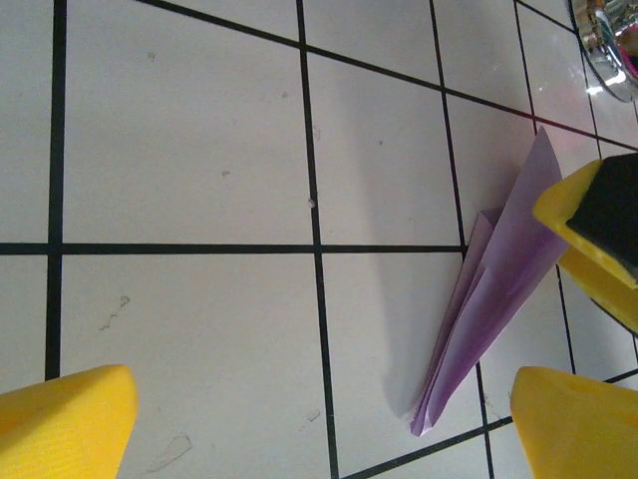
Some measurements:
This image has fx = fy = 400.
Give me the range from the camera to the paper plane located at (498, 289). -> Approximately 22.9 cm.
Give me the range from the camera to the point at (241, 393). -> Approximately 15.1 cm.
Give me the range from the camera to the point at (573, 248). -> Approximately 24.4 cm.
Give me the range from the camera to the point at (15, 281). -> Approximately 12.0 cm.
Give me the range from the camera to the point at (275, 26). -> Approximately 18.6 cm.
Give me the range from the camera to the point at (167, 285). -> Approximately 14.3 cm.
